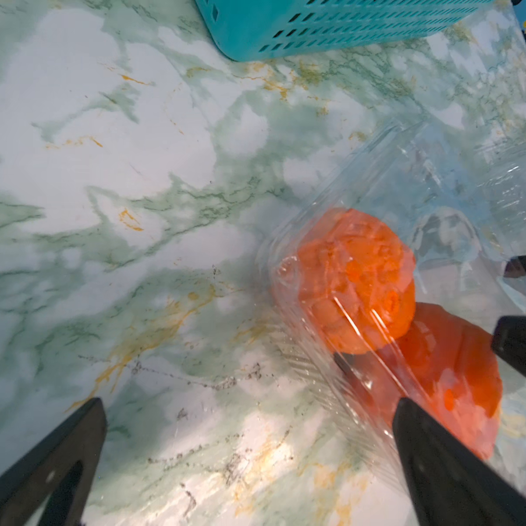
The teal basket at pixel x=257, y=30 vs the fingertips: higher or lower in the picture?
Higher

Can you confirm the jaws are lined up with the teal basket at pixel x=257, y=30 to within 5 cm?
No

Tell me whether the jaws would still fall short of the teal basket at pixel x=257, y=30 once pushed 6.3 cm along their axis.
Yes

